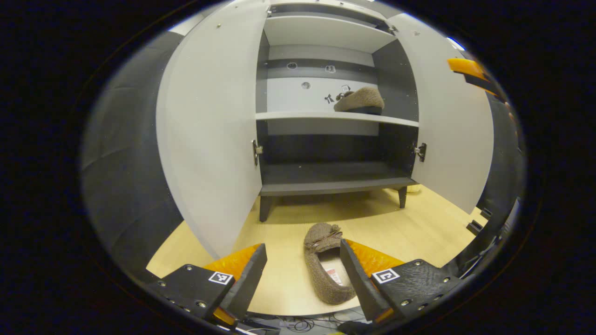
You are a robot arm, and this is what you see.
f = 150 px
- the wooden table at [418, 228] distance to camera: 34.4 centimetres
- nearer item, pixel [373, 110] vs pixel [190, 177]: pixel [190, 177]
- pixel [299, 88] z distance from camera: 55.0 centimetres
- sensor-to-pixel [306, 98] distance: 57.0 centimetres
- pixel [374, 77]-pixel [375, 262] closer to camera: pixel [375, 262]
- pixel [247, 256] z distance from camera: 10.8 centimetres
